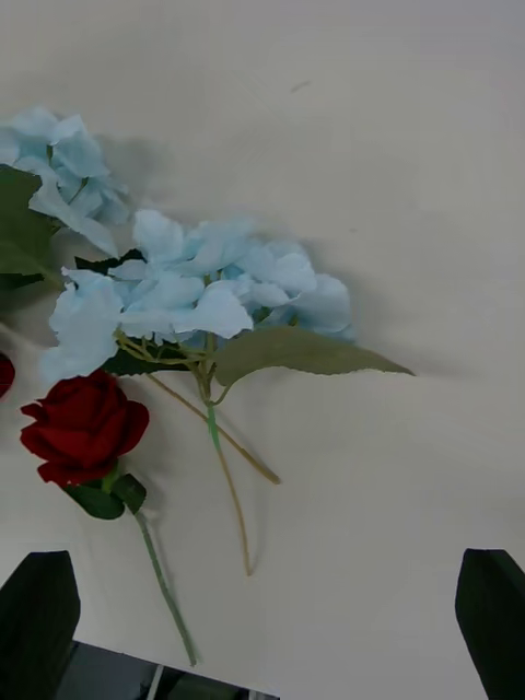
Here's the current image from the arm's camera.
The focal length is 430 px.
Of the red flower seen at (x=82, y=427) and the point at (x=378, y=256), the more distant from the viewpoint is the red flower seen at (x=82, y=427).
The depth of the point at (x=370, y=27) is 8.2in.
Of the point at (x=171, y=604) and the point at (x=315, y=219), the lower depth value goes to the point at (x=315, y=219).
From the lens, the point at (x=426, y=130) is about 8.4in away.
